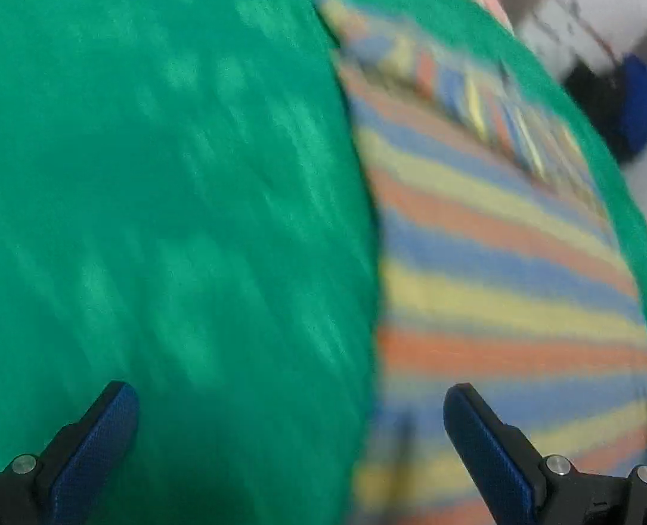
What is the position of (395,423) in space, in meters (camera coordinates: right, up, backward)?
(0.029, -0.062, -0.133)

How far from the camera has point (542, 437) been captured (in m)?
0.163

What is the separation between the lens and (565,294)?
0.228 meters

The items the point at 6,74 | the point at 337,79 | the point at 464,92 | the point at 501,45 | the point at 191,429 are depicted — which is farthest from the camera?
the point at 501,45

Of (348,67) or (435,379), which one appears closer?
(435,379)

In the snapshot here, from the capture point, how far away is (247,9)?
0.811 ft

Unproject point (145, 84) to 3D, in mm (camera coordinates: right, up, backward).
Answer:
(-93, 98, -165)

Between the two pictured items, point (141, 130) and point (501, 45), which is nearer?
point (141, 130)

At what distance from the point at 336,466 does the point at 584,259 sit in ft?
0.947

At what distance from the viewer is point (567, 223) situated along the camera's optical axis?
0.286 m

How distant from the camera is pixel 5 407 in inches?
3.08

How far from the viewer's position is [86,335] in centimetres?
10.2

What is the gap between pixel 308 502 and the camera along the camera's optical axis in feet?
0.354

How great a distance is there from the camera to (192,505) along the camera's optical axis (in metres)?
0.093

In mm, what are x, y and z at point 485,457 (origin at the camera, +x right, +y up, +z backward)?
(41, -47, -75)

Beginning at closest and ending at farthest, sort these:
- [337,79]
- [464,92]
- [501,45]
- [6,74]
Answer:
[6,74], [337,79], [464,92], [501,45]

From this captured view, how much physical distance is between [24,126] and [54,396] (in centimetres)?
12.9

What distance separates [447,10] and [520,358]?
67.2 cm

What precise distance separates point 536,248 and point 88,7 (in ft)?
1.235

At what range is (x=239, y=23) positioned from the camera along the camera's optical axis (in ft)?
0.753

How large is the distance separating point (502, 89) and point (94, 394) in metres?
0.514

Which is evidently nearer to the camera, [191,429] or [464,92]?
[191,429]

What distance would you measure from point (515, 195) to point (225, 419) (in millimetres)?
254
